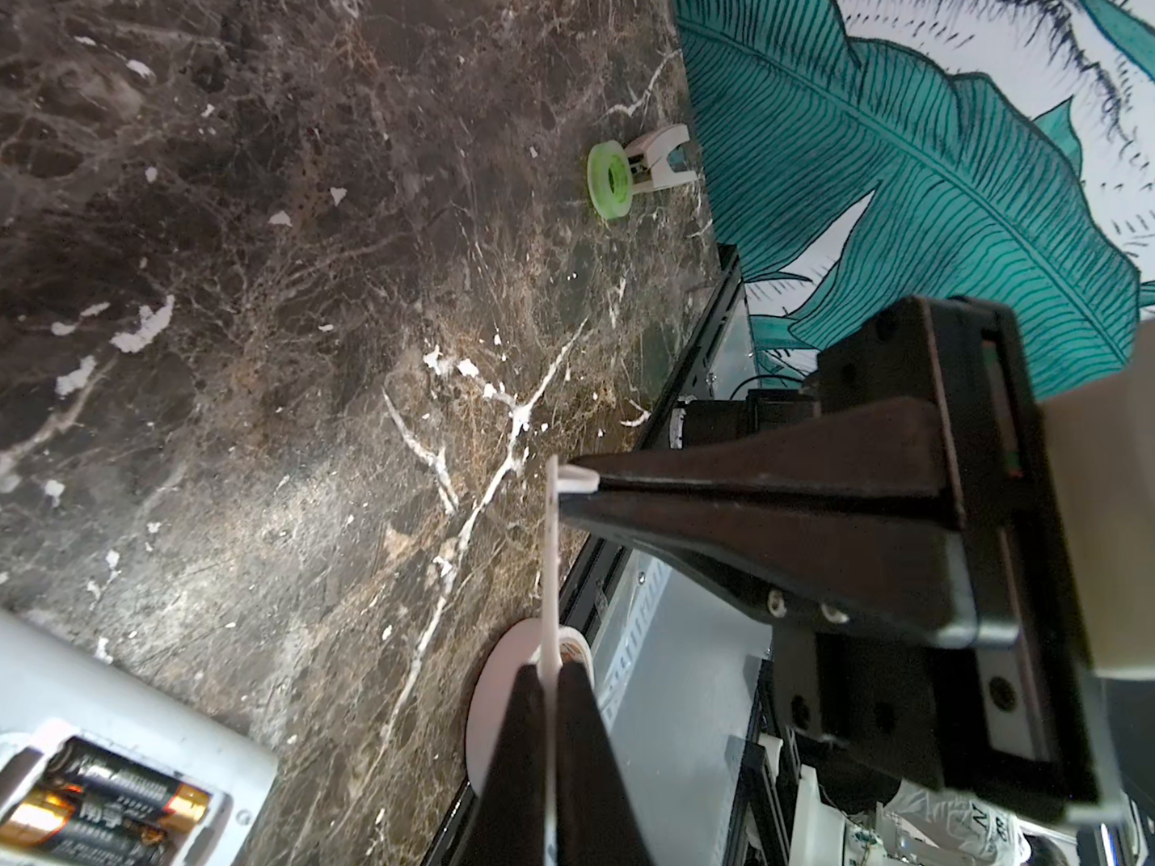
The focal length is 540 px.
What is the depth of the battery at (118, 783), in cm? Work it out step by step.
True size ≈ 4.5 cm
Edge pixels: (53, 756), (202, 819)
Apparent size = √((202 - 53)² + (819 - 756)²) = 162 px
Depth = focal length × true size / apparent size = 540 × 4.5 / 162 = 15.0 cm
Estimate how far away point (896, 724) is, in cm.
12.5
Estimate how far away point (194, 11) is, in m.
0.176
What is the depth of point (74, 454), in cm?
15.0
